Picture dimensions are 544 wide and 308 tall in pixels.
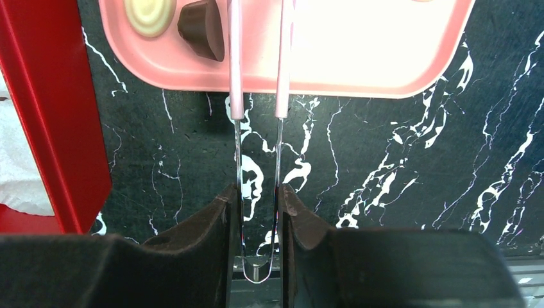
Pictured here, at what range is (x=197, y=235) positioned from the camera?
0.08 meters

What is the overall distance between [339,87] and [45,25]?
0.17 m

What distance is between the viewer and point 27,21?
116mm

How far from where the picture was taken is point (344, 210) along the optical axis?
10.43 inches

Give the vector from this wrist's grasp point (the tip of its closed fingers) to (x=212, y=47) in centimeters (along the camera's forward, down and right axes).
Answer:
(0.0, -7.7, -2.4)

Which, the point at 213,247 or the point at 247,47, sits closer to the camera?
the point at 213,247

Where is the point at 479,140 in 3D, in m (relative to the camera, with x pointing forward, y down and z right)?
(0.251, -0.015, 0.189)

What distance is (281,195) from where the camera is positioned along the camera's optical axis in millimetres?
122

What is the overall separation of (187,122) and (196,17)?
0.07 m

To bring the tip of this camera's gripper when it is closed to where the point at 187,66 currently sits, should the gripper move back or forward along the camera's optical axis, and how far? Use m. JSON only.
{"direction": "forward", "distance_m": 0.025}

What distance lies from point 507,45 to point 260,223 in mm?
243

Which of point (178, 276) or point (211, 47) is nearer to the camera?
point (178, 276)

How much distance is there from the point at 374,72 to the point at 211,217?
0.531 feet

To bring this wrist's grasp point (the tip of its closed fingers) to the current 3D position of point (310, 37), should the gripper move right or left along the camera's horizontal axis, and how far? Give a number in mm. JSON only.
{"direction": "right", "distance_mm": 32}

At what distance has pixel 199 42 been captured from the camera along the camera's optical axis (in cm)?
14.6

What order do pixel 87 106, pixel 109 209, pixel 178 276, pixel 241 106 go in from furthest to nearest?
pixel 109 209 → pixel 87 106 → pixel 241 106 → pixel 178 276

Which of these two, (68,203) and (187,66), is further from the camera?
(187,66)

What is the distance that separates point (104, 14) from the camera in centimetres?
14.7

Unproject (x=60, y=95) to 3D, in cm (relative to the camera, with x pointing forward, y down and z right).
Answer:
(13.9, -3.1, -10.7)

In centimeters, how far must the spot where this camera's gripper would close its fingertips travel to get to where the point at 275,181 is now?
7.4

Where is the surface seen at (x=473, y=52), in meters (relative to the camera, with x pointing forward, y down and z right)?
(0.207, -0.079, 0.151)

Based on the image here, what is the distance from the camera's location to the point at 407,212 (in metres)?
0.28

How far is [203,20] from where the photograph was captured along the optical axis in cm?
14.1

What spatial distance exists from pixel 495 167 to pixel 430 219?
80mm

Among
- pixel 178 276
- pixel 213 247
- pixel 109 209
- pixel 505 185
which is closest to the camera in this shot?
pixel 178 276

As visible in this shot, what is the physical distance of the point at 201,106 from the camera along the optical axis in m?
0.19

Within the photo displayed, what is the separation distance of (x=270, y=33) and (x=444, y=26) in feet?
0.40
